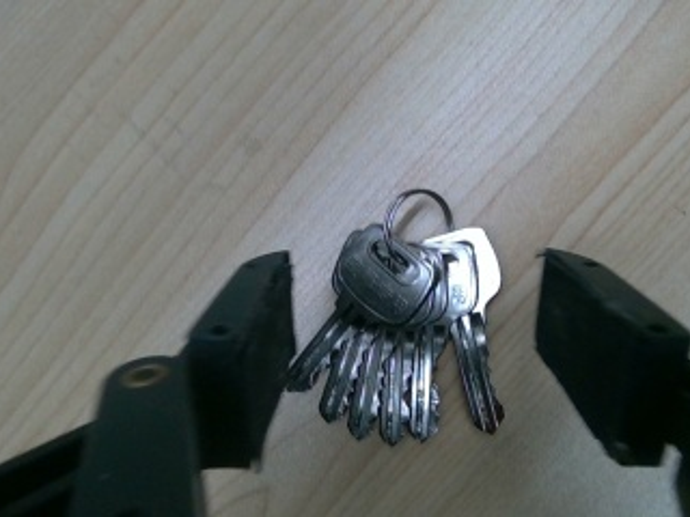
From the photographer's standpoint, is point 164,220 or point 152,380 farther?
point 164,220

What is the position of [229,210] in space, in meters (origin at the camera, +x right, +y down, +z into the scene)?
(-0.034, -0.014, 0.139)

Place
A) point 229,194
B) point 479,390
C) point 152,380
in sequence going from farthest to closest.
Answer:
point 229,194 > point 479,390 > point 152,380

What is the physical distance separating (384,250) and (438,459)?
5.7cm

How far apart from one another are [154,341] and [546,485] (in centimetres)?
11.6

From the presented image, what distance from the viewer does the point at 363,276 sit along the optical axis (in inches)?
4.87

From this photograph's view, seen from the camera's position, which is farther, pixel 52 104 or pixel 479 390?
pixel 52 104

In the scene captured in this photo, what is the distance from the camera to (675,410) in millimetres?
68

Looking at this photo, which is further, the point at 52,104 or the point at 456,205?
the point at 52,104

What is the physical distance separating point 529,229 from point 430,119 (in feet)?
0.134

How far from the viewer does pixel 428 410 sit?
4.79 inches

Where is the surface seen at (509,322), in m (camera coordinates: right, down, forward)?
(0.044, 0.017, 0.122)

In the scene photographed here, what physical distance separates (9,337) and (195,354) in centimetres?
11.6

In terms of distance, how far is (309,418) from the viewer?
5.12 inches

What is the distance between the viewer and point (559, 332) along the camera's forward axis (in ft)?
0.288

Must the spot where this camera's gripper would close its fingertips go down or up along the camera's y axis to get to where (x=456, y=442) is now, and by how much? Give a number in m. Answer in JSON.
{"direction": "down", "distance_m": 0.041}

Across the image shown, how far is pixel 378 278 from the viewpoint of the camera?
4.84 inches

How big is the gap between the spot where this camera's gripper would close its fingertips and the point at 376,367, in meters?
0.026

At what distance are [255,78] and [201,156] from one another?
0.093 ft

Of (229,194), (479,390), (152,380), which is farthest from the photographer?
(229,194)

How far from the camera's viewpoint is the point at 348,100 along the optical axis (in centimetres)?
13.5

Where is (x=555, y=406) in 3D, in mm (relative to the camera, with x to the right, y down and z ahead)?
(54, 38, 118)

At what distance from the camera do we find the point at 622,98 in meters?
0.119

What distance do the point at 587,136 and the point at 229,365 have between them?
0.107 metres

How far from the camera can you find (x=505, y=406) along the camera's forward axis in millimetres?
121

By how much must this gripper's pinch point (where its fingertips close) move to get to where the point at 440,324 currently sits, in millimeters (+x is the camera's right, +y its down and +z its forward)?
(10, 10, 9)

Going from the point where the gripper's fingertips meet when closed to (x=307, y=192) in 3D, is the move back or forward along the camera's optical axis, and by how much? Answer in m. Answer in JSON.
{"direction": "forward", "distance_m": 0.022}
